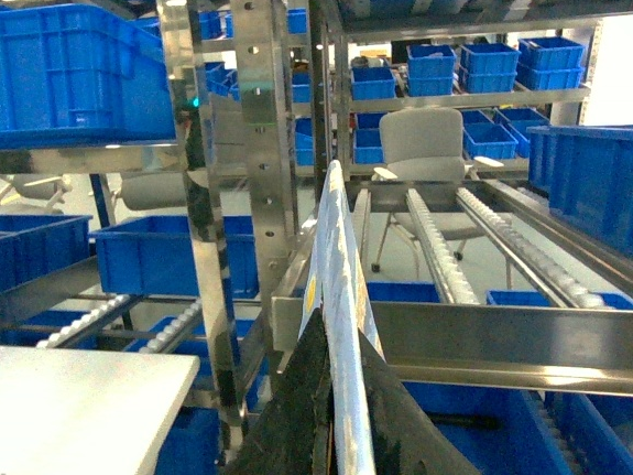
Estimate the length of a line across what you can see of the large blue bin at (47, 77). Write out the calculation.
Real span ≈ 17.8 cm
Edges: (43, 8), (52, 145)
Span in pixels = √((52 − 43)² + (145 − 8)²) = 137 px
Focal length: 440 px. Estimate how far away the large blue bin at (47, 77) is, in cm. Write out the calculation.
Depth = focal length × real span ÷ span in pixels = 440 × 17.8 ÷ 137 = 57.2 cm
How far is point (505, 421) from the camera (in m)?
1.032
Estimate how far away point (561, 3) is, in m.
1.086
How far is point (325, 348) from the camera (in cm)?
7.9
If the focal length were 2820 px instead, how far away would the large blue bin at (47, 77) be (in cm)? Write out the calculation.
Depth = focal length × real span ÷ span in pixels = 2820 × 17.8 ÷ 137 = 366.4 cm
